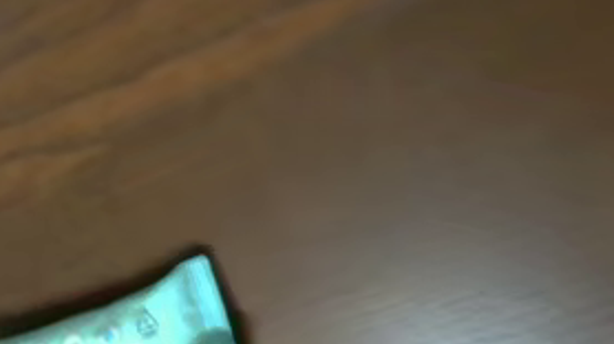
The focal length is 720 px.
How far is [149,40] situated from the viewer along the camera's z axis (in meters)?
0.277

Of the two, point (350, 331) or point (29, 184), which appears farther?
point (29, 184)

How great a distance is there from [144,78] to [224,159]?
46mm

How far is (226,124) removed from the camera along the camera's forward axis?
0.889 feet

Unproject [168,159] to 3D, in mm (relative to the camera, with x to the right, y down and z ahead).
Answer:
(-55, -5, 281)

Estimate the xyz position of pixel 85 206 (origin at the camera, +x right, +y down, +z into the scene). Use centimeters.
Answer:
(-9.4, 1.5, 29.8)

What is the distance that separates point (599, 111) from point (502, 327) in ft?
0.257

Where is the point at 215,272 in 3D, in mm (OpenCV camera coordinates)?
(-37, 40, 282)

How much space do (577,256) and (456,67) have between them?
7.3cm

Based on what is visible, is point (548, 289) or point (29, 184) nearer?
point (548, 289)

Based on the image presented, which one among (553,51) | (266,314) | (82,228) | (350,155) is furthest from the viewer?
(82,228)

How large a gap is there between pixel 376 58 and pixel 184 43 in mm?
75

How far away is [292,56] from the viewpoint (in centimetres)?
25.8

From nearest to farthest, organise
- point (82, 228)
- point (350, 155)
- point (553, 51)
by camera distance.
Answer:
point (553, 51) → point (350, 155) → point (82, 228)

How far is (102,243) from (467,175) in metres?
0.153

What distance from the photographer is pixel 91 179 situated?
0.295 meters

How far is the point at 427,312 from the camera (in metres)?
0.255

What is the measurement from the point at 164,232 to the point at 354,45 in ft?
0.351

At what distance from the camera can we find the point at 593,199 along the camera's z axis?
0.762 ft

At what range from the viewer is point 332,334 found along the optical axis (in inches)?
10.58

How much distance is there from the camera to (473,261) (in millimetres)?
247

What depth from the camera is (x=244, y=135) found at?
0.269 meters
